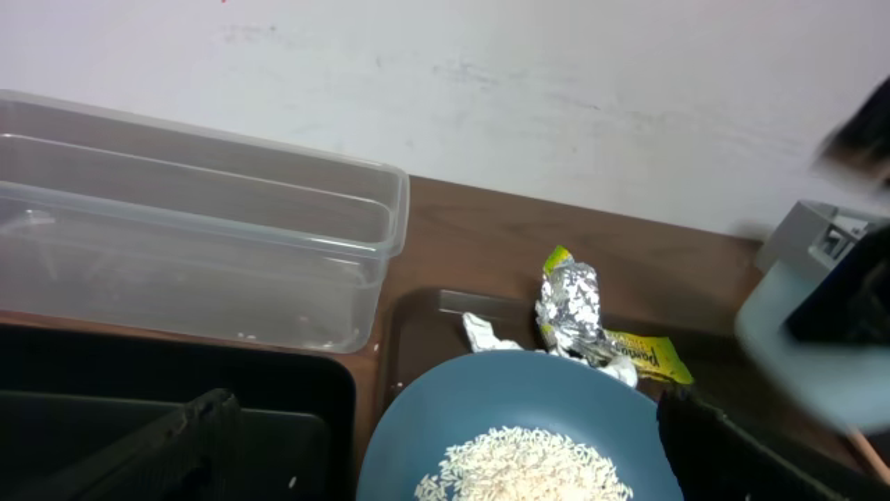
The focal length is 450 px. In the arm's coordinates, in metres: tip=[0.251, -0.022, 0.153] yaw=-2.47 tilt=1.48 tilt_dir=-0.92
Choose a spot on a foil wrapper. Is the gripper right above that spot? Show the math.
Foil wrapper: pixel (570, 322)
Going straight down, the gripper lands: below the image
Offset right in the image ≈ 0.132 m
Offset up in the image ≈ 0.216 m
Image right, in the arm's axes = (cos(yaw), sin(yaw)) = (cos(-2.47), sin(-2.47)) = (-0.783, -0.622)
Image up, in the arm's axes = (-sin(yaw), cos(yaw)) = (0.622, -0.783)
Move = offset right × image right + offset up × image up = 0.132 × (-0.783, -0.622) + 0.216 × (0.622, -0.783) = (0.031, -0.251) m
Target = tip + move = (0.251, -0.022) + (0.031, -0.251) = (0.282, -0.273) m
Length of the move = √(0.031² + (-0.251)²) = 0.253 m
Lined up (within 0.02 m)? 0.253 ≥ 0.02, so no
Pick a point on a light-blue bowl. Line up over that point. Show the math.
Light-blue bowl: pixel (495, 388)
Going straight down, the gripper lands: below the image
Offset right in the image ≈ 0.064 m
Offset up in the image ≈ 0.135 m
Image right, in the arm's axes = (cos(yaw), sin(yaw)) = (cos(-2.47), sin(-2.47)) = (-0.783, -0.622)
Image up, in the arm's axes = (-sin(yaw), cos(yaw)) = (0.622, -0.783)
Move = offset right × image right + offset up × image up = 0.064 × (-0.783, -0.622) + 0.135 × (0.622, -0.783) = (0.034, -0.146) m
Target = tip + move = (0.251, -0.022) + (0.034, -0.146) = (0.285, -0.168) m
Length of the move = √(0.034² + (-0.146)²) = 0.150 m
Lined up to begin with (within 0.02 m)? 0.150 ≥ 0.02, so no
